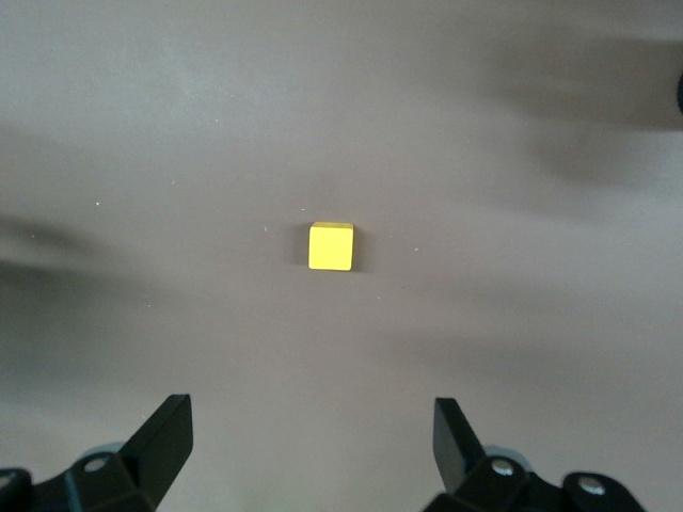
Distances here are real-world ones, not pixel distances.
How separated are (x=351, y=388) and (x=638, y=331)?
15.16 inches

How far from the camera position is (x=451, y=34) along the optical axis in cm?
47.0

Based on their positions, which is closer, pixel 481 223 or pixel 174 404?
pixel 174 404

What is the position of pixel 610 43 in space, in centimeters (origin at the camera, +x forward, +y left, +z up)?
(46.4, -30.3, 24.4)

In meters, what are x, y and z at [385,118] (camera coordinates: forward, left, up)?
(0.492, -0.050, 0.166)

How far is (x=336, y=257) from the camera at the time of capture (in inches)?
18.99

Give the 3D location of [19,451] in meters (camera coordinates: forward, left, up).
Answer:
(0.614, 0.486, -0.291)

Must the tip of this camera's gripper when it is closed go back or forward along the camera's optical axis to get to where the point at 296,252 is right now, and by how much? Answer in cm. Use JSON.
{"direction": "forward", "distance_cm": 36.8}

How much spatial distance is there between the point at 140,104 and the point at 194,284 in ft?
0.767

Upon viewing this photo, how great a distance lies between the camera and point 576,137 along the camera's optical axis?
1.597 ft

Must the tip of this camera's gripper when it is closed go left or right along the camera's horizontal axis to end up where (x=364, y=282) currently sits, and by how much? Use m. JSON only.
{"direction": "right", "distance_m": 0.037}

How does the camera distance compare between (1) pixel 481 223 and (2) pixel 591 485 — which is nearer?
(2) pixel 591 485

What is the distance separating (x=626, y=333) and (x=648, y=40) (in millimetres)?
353

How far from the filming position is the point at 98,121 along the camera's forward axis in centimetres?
50.7

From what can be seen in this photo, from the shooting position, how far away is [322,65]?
483 mm

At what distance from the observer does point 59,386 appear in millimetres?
588

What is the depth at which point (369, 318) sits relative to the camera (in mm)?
546

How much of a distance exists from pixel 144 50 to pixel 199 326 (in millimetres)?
351

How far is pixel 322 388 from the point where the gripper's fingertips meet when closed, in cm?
42.5

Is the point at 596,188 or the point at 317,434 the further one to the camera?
the point at 317,434

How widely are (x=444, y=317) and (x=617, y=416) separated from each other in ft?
0.921

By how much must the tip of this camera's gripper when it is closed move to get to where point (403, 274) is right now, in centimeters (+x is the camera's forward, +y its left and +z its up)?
(36.8, -8.7, 3.8)

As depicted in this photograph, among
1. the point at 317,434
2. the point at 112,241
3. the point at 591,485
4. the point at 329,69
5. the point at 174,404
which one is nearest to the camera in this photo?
the point at 591,485

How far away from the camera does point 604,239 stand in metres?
0.511

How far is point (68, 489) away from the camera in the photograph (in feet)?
0.328

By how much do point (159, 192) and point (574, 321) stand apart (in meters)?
0.561

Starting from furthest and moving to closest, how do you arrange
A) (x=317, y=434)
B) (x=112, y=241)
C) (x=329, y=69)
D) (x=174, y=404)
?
(x=317, y=434) > (x=112, y=241) > (x=329, y=69) > (x=174, y=404)
